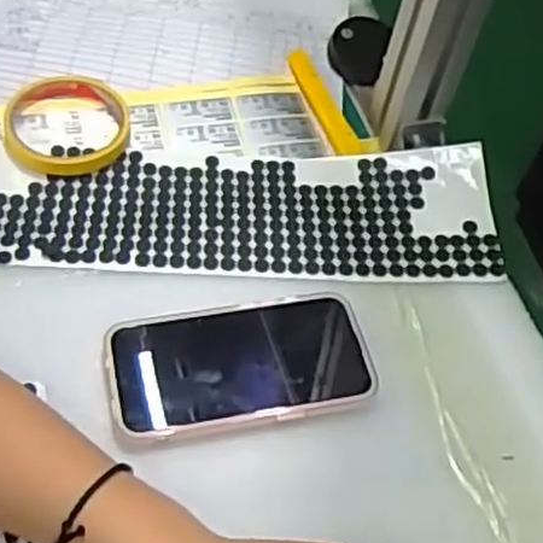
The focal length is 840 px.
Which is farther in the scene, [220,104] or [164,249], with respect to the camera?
[220,104]

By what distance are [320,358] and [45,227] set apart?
0.654 ft

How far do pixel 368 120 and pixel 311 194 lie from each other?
0.333ft

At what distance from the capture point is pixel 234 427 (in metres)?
0.464

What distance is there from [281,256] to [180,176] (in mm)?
95

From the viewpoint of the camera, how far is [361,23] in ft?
2.209

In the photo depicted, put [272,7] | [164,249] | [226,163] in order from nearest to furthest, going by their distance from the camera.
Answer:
1. [164,249]
2. [226,163]
3. [272,7]

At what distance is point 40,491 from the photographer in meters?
0.394

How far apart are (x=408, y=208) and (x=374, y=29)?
0.581 feet

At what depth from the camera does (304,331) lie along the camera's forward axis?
1.645ft

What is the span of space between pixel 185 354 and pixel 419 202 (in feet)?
0.674

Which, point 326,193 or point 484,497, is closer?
point 484,497

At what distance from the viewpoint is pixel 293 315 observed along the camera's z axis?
20.00 inches

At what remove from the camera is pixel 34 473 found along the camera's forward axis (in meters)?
0.397

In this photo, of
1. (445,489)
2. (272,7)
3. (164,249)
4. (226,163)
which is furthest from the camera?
(272,7)

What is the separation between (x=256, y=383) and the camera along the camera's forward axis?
0.478 metres

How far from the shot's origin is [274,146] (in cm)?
60.9

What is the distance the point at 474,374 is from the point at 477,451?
0.152ft

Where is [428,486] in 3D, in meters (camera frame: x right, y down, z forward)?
(0.084, 0.116, 0.462)

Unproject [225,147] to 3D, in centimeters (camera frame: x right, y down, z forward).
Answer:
(-3.4, -9.0, 60.1)

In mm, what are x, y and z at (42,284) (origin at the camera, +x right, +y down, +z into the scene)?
(-141, 8, 508)

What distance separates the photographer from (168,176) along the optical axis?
0.578 meters
